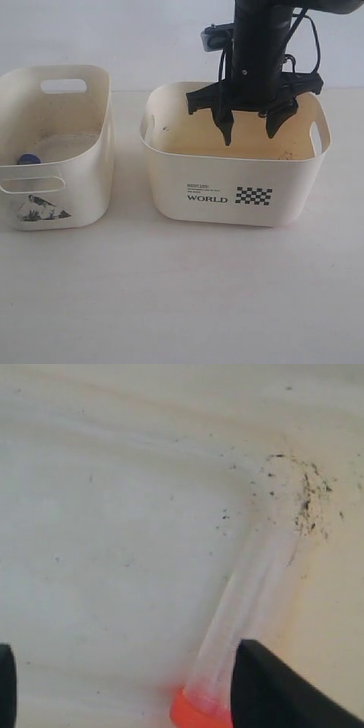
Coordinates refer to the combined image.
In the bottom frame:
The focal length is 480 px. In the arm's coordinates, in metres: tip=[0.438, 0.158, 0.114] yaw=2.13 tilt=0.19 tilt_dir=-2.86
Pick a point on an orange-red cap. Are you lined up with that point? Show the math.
Orange-red cap: pixel (203, 721)
Spot straight below the gripper: (109, 574)
Error right in the image: about 0.046 m
Error up in the image: about -0.069 m
Image right, in the arm's axes = (cos(yaw), sin(yaw)) = (cos(2.13), sin(2.13)) = (-0.531, 0.848)
Image up, in the arm's axes = (-sin(yaw), cos(yaw)) = (-0.848, -0.531)
Move = error right * image right + error up * image up = 0.046 * (-0.531, 0.848) + (-0.069) * (-0.848, -0.531) = (0.034, 0.076) m
Goal = tip + move = (0.438, 0.158) + (0.034, 0.076) = (0.472, 0.234) m
Distance to move = sqrt(0.034^2 + 0.076^2) = 0.083 m
Lined up (within 0.02 m)? 0.083 >= 0.02, so no
